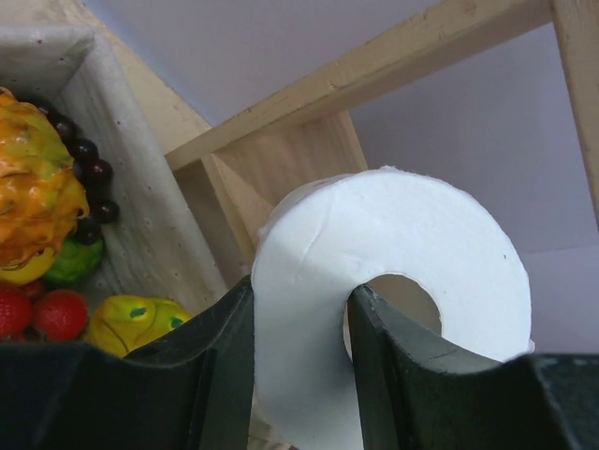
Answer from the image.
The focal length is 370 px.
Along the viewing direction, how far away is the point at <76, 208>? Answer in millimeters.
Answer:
Roughly 217 millimeters.
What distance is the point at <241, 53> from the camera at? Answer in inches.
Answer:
Roughly 16.9 inches.
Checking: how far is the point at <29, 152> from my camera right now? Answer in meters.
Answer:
Roughly 0.187 meters.
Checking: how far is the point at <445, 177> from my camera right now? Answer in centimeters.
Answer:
Roughly 52.9 centimeters.
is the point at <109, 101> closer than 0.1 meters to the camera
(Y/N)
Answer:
N.
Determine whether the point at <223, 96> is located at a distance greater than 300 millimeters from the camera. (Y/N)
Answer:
Y.
